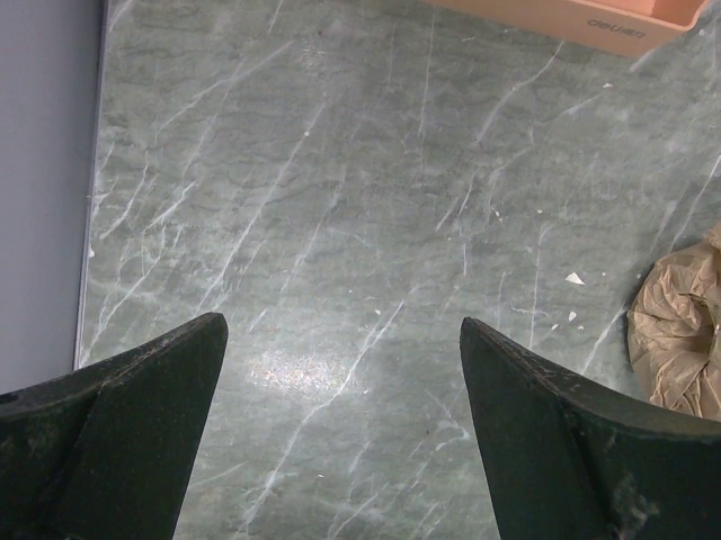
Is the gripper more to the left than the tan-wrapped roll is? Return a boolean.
True
